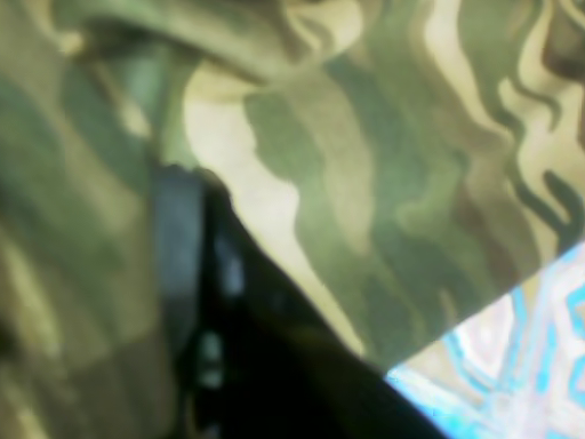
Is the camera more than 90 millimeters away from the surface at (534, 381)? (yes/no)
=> Yes
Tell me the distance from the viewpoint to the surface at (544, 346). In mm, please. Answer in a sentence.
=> From the lens, the surface at (544, 346) is about 182 millimeters away.
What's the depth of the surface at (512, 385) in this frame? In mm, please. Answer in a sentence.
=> Along the camera's viewing axis, the surface at (512, 385) is 173 millimeters out.
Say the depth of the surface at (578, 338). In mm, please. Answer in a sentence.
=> The surface at (578, 338) sits 194 millimeters from the camera.
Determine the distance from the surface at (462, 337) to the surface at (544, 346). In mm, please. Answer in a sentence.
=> Taking depth into account, the surface at (462, 337) and the surface at (544, 346) are 36 millimeters apart.
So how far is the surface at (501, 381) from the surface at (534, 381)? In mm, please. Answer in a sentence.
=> Measured point to point, the surface at (501, 381) and the surface at (534, 381) are 15 millimeters apart.
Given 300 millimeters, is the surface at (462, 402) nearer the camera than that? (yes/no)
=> Yes
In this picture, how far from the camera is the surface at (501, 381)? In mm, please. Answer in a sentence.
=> Along the camera's viewing axis, the surface at (501, 381) is 169 millimeters out.
